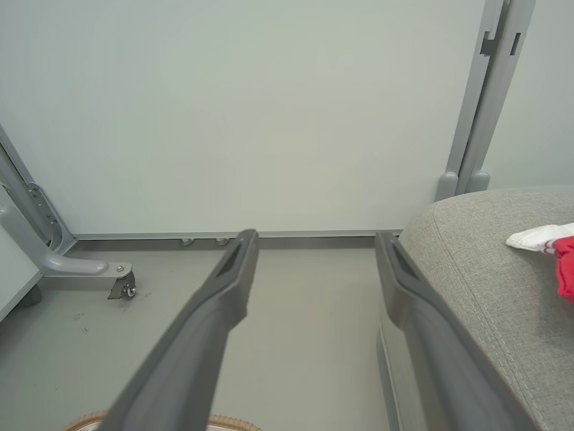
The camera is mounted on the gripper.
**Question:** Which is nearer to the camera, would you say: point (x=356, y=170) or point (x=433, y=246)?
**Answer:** point (x=433, y=246)

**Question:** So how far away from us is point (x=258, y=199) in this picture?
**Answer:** 69.9 centimetres

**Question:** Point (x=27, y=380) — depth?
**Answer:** 57.8 centimetres

